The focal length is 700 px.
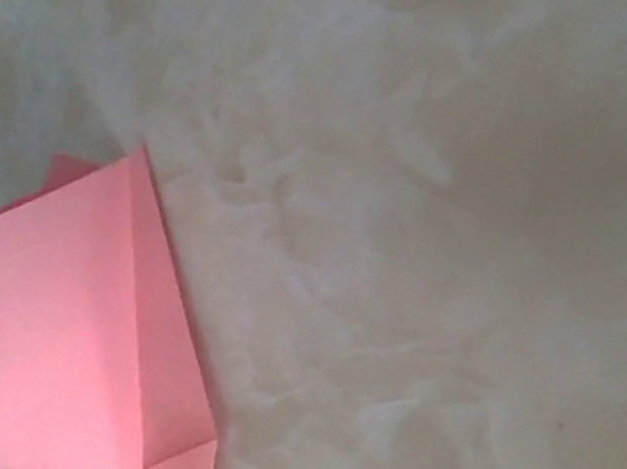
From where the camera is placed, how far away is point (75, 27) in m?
0.27

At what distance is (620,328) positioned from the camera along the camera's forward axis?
0.12m

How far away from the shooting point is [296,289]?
0.607ft

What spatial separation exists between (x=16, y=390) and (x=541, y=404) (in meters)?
0.17

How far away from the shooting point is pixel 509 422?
5.46 inches

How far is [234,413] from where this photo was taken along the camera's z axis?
0.21 meters

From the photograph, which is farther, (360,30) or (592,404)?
(360,30)

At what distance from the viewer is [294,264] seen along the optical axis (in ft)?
0.61

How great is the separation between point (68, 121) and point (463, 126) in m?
0.18

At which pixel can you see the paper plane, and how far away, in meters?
(57,349), 0.230 meters

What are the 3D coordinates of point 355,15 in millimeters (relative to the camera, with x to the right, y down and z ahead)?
(10, -51, 167)

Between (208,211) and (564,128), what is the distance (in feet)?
0.38

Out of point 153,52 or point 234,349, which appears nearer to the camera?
point 234,349

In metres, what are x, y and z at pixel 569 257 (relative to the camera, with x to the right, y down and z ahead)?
(0.048, 0.004, 0.128)

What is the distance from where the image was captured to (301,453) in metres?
0.19

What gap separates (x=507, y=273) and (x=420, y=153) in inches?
1.33

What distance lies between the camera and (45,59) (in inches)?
11.31

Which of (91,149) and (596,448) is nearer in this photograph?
(596,448)
